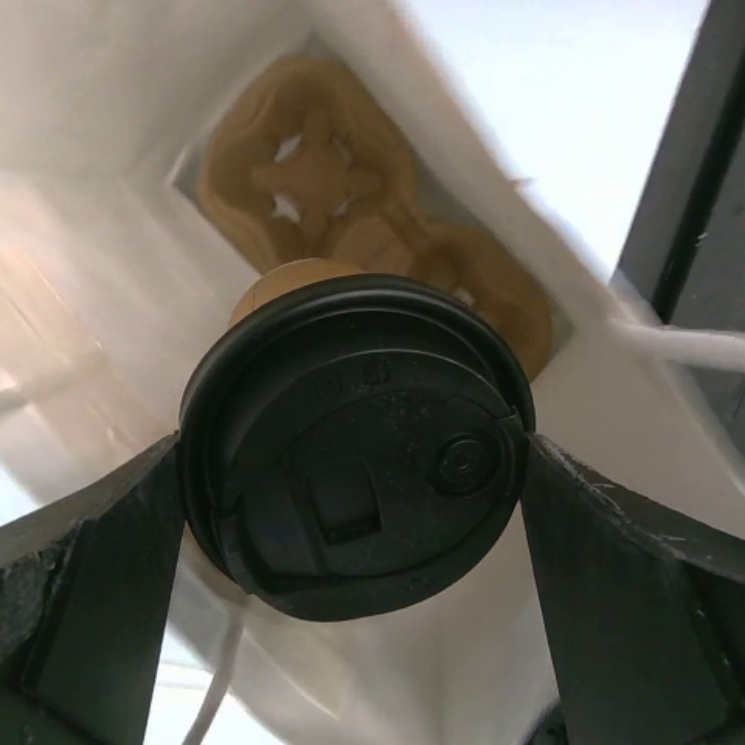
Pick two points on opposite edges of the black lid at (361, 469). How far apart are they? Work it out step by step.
True size ≈ 7.6 cm
Endpoints: (324, 280), (390, 611)
Size in the image = √((390 − 324)² + (611 − 280)²) = 338 px
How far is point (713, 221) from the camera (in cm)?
35.1
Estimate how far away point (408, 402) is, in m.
0.124
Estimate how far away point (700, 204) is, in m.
0.354
